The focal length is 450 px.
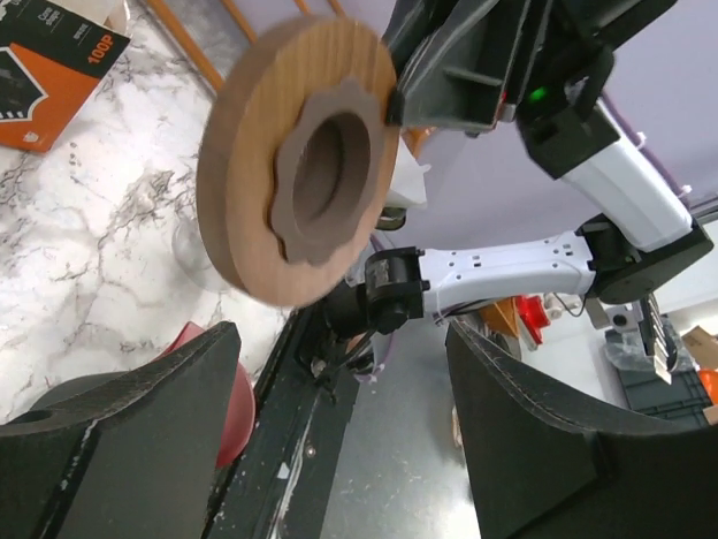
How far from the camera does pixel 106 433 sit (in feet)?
0.24

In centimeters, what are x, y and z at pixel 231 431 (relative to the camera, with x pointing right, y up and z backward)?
(-7.4, -9.4, -26.2)

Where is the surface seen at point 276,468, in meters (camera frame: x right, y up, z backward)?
(-0.082, -0.198, -0.445)

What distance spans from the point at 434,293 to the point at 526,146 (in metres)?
0.22

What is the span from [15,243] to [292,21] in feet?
1.02

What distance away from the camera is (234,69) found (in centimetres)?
11.8

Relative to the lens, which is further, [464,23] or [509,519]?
[464,23]

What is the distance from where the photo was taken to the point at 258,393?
1.521 ft

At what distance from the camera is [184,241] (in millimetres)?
458

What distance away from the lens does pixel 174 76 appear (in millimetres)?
544

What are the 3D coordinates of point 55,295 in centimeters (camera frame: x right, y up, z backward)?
(-22.6, -1.9, -33.5)

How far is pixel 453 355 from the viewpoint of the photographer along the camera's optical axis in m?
0.14

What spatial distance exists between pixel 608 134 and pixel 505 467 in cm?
32.1

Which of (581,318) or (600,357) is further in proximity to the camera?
(581,318)

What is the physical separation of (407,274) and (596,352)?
2.63 meters

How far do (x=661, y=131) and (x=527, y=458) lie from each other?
0.76 metres

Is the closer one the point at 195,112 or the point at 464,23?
the point at 464,23

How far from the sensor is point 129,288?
389mm

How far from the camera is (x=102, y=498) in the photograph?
0.235 ft

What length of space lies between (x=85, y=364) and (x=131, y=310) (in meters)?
0.06

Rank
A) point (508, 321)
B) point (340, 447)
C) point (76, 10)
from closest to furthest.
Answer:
point (76, 10)
point (340, 447)
point (508, 321)

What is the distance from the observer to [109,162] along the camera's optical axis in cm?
42.0

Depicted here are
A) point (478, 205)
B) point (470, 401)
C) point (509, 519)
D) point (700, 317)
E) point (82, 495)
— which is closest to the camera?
point (82, 495)
